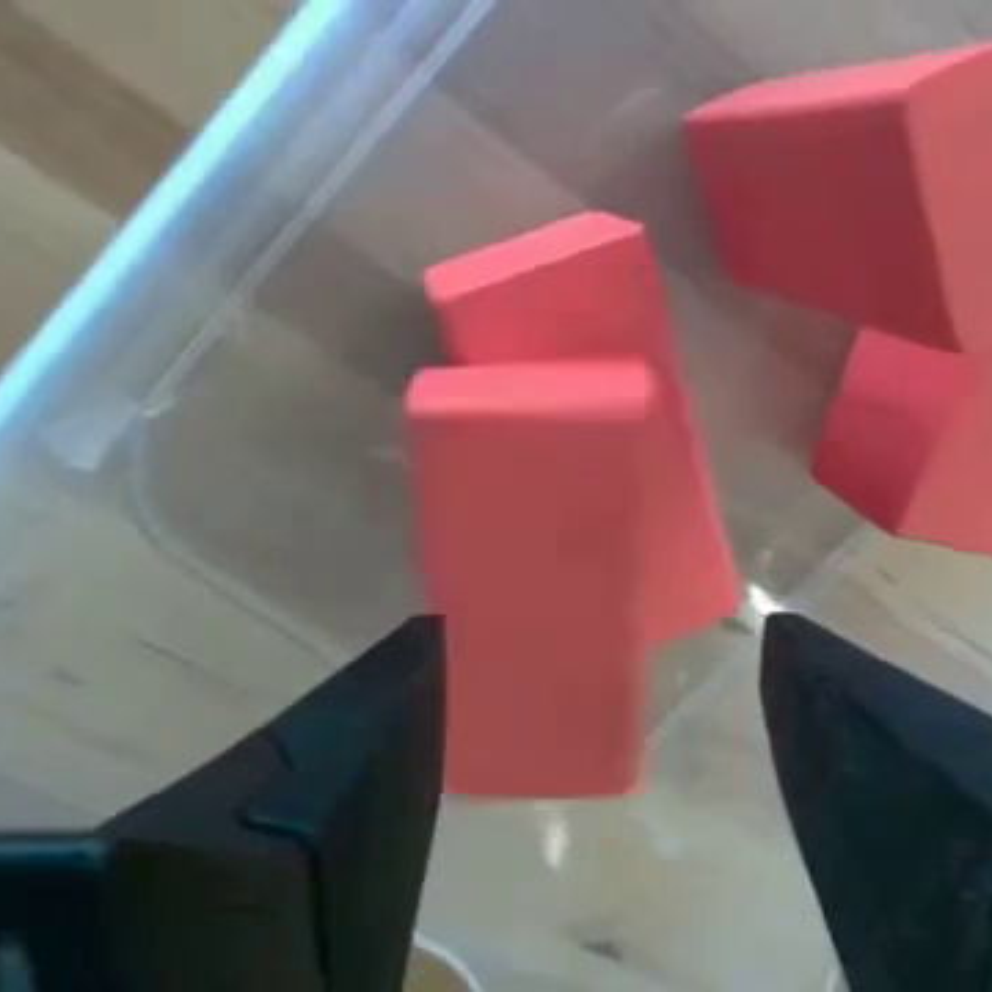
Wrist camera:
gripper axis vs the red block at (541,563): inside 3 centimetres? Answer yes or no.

yes

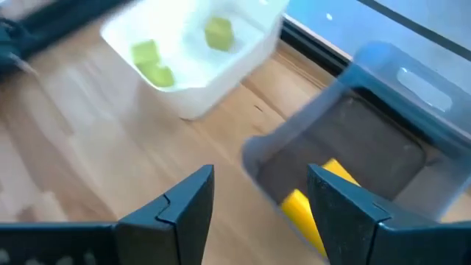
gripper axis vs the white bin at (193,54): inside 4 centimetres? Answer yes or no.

no

